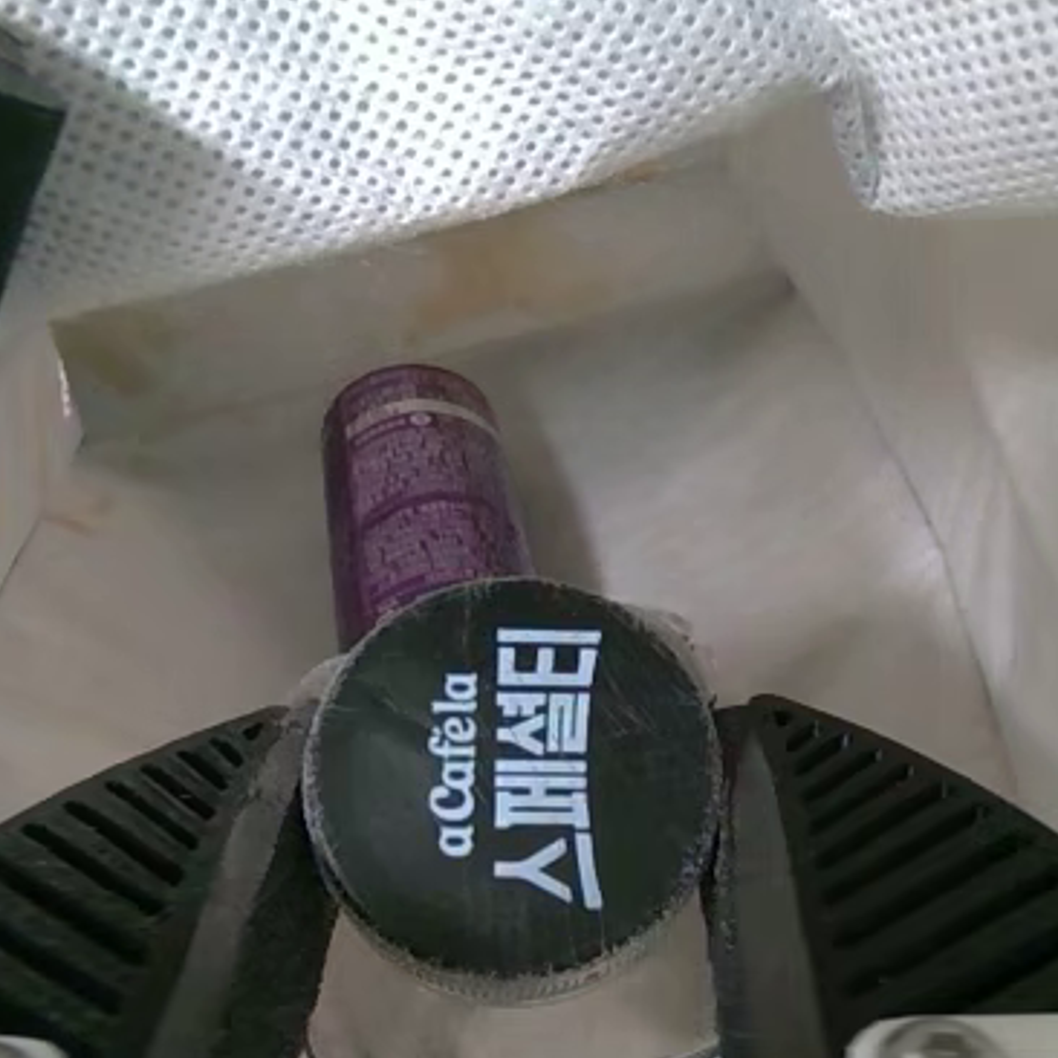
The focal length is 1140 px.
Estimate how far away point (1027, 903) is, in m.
0.08
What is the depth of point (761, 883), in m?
0.09
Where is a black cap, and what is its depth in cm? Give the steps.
Position in the image: (515, 781)
Edge pixels: (349, 908), (679, 660)
Size in pixels = sqrt((679 - 349)^2 + (908 - 660)^2) = 413 px
Physical size ≈ 3.6 cm
Distance = focal length * physical size / size in pixels = 1140 * 3.6 / 413 = 9.9 cm
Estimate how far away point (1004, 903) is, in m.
0.08
